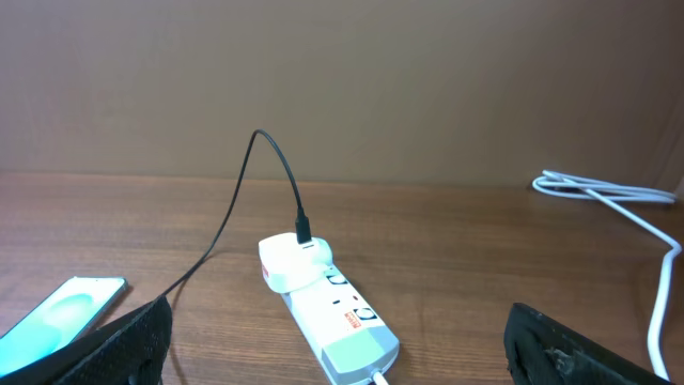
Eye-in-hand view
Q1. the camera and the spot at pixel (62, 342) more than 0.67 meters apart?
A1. No

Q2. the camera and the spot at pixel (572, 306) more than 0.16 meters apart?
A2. Yes

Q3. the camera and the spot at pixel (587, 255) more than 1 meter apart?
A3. No

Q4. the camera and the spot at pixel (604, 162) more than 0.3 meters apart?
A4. Yes

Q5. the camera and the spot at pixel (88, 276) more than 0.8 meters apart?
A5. No

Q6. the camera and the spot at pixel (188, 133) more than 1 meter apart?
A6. No

